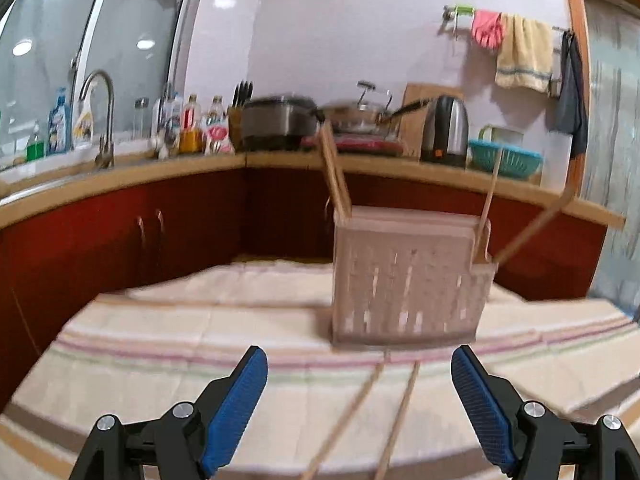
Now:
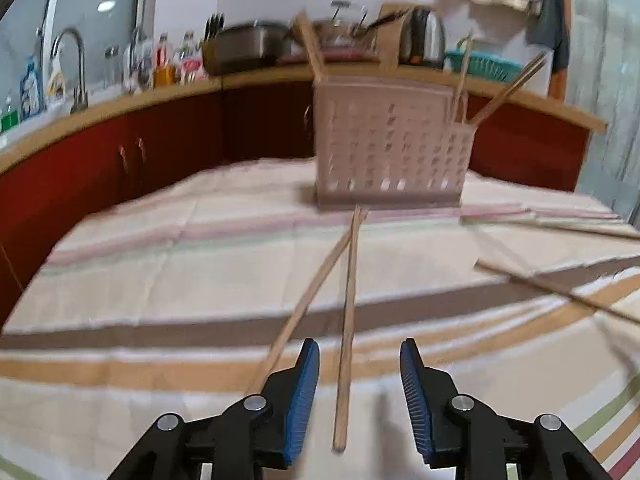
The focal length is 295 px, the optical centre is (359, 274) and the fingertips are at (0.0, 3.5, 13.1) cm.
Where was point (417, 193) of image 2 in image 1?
[433, 336]
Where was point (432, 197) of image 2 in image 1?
[448, 337]
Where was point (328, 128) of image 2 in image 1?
[347, 272]
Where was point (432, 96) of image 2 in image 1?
[455, 240]
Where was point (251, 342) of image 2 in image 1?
out of view
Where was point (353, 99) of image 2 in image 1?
[374, 245]
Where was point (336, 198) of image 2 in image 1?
[352, 338]
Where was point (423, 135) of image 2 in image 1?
[443, 280]
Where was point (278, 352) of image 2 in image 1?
out of view
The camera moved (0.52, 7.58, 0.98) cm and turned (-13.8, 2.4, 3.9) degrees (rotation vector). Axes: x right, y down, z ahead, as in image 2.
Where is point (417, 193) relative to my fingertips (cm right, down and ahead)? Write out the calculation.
Same point in image 1: (433, 336)
Lens distortion: too large to triangulate
Depth ≈ 32.5 cm
Right of the camera ≈ 6.7 cm
Down from the camera ≈ -9.3 cm
Offset = (right, down, depth) - fingertips = (6.7, -9.3, 32.5) - (0.0, 3.5, 13.1) = (6.7, -12.8, 19.4) cm
Between the fingers? no
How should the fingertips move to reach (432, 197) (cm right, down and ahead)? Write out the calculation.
Same point in image 1: (448, 337)
Lens distortion: too large to triangulate
Depth ≈ 33.3 cm
Right of the camera ≈ 8.7 cm
Down from the camera ≈ -9.2 cm
Offset = (right, down, depth) - fingertips = (8.7, -9.2, 33.3) - (0.0, 3.5, 13.1) = (8.7, -12.7, 20.2) cm
Between the fingers? no
